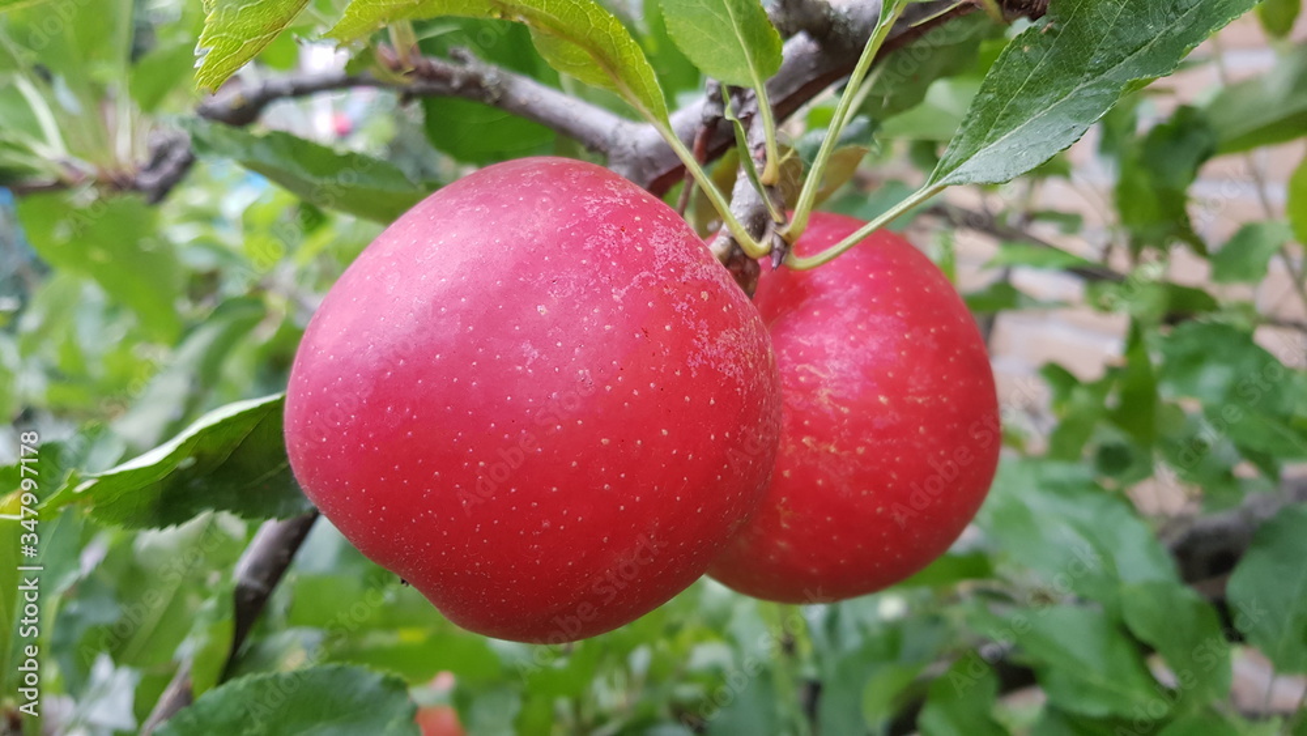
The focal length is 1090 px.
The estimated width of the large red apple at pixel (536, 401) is 2.7 inches.
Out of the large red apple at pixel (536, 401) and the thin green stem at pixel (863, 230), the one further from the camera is the thin green stem.
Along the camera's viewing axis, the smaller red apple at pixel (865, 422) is 7.1 inches out.
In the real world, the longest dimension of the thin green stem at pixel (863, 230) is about 1.1 inches.
